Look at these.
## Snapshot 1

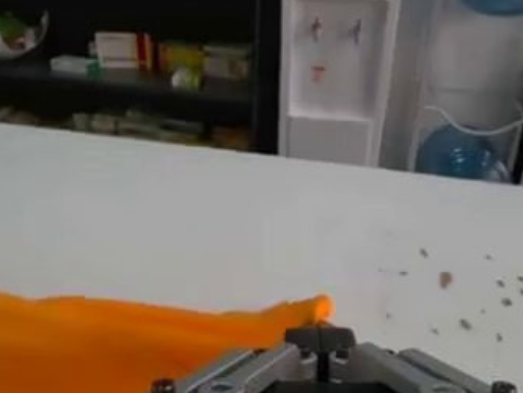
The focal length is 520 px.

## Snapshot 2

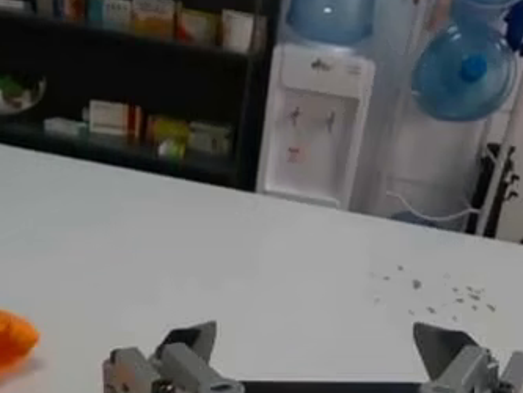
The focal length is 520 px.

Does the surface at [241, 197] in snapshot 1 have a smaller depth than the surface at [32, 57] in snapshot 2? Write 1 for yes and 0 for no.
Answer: 1
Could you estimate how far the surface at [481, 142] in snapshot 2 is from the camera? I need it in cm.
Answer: 178.9
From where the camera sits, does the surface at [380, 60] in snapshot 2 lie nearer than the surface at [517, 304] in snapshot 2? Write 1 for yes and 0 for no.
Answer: 0
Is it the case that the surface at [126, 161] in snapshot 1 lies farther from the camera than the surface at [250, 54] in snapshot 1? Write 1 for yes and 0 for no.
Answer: 0
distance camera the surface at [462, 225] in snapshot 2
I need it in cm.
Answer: 175.3
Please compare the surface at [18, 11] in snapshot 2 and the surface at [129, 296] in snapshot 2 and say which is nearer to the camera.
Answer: surface at [129, 296] in snapshot 2
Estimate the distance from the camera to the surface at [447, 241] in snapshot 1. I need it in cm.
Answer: 39.8
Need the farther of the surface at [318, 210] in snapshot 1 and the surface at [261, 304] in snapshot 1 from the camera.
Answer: surface at [318, 210] in snapshot 1
